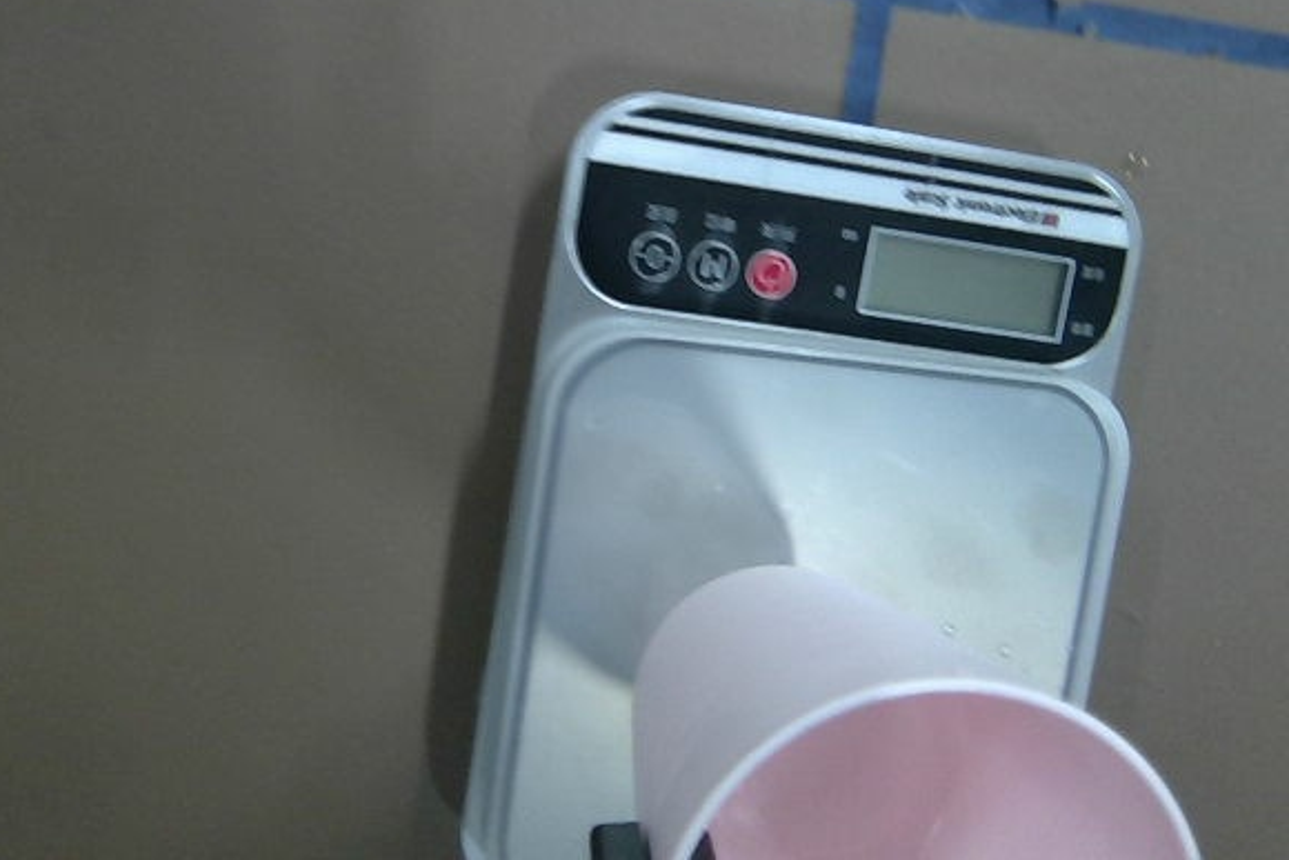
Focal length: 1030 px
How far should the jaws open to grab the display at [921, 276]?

The display at [921, 276]: about 2.1 cm.

